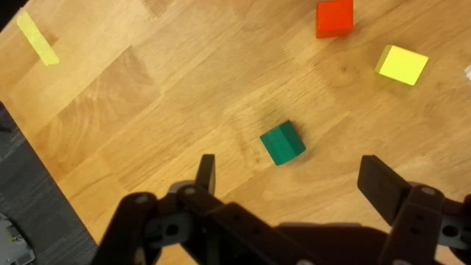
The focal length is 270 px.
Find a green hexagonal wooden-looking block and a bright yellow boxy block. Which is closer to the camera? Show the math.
Green hexagonal wooden-looking block: pixel (282, 144), depth ≈ 28.3 cm
Bright yellow boxy block: pixel (402, 66), depth ≈ 25.6 cm
Compare the depths: 25.6 < 28.3
Closer: bright yellow boxy block
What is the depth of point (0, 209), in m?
1.48
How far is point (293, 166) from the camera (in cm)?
32.0
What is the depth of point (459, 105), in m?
0.27
